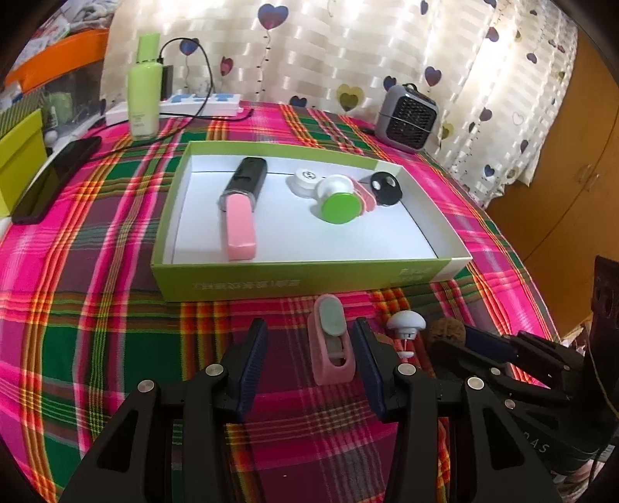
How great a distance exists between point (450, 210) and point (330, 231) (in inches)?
8.94

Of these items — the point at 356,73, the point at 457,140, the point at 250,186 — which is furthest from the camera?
the point at 457,140

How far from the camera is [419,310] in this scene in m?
0.171

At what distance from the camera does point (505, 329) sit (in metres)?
0.183

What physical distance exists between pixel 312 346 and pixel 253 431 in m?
0.057

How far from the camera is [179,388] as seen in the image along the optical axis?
6.7 centimetres

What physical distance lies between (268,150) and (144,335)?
188mm

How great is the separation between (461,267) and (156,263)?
0.230 meters

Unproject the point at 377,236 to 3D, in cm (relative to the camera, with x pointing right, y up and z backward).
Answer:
(6.3, 2.5, -21.2)

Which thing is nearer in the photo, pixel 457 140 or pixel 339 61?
pixel 339 61

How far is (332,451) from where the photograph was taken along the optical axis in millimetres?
96

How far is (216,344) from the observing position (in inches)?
4.66

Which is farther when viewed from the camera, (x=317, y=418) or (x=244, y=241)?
(x=244, y=241)

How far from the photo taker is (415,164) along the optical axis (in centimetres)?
39.5

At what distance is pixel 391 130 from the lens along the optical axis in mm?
385

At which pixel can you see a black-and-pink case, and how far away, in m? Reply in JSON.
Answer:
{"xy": [242, 202], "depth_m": 0.155}

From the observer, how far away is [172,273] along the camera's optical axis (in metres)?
0.104

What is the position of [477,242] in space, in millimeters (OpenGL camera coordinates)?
(236, 29, -274)

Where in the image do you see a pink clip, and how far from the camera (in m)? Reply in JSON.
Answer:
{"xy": [330, 344], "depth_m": 0.117}
